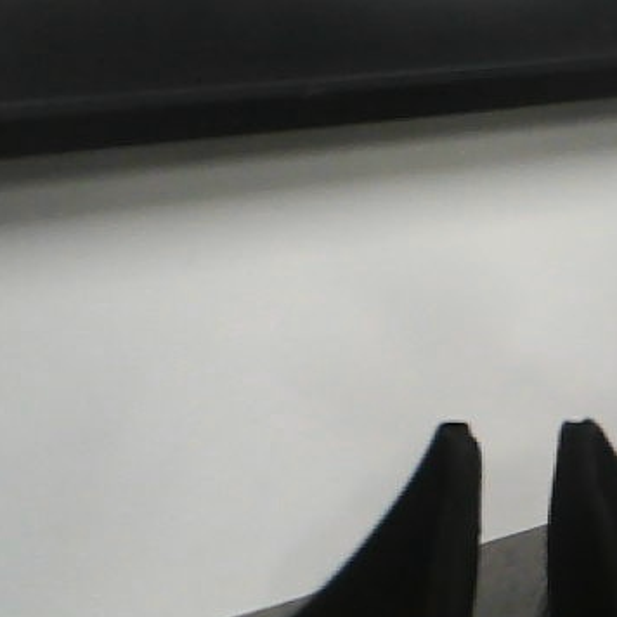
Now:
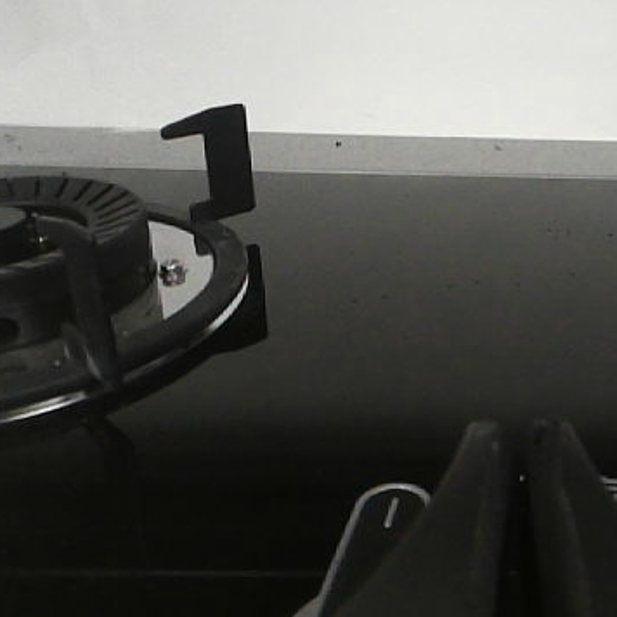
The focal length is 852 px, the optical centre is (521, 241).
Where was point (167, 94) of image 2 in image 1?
out of view
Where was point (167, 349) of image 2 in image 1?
out of view
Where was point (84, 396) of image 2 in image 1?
out of view
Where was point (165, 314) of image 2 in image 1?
out of view
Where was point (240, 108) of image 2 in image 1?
out of view
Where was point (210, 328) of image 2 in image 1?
out of view
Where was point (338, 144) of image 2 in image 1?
out of view
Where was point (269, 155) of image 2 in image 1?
out of view
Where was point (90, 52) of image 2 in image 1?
out of view
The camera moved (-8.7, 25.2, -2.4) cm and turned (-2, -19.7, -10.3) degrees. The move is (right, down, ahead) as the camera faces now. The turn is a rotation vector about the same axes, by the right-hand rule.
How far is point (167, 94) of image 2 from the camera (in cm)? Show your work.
In image 1: out of view, so can't triangulate
Estimated depth ≈ 55.1 cm
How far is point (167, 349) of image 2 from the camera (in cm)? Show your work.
In image 1: out of view, so can't triangulate
Estimated depth ≈ 29.3 cm
